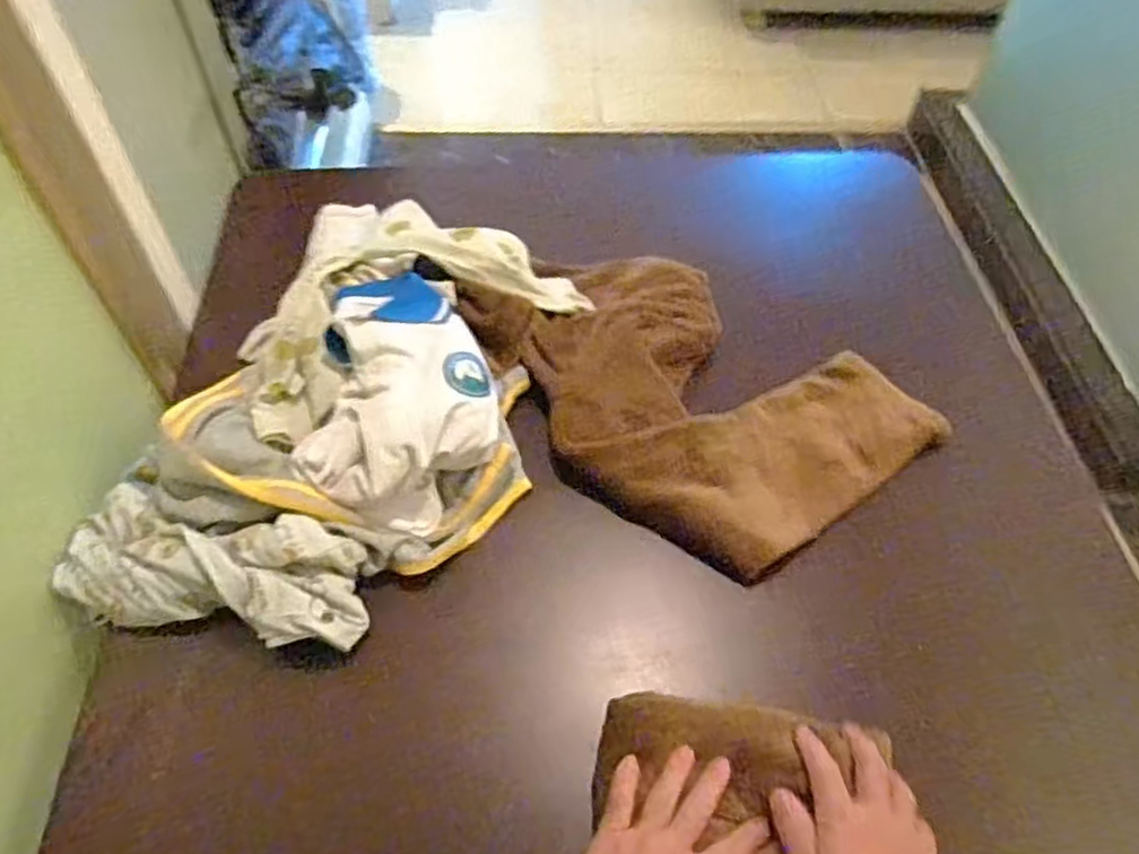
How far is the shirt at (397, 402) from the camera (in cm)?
78.1
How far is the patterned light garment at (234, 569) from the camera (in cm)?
70.3
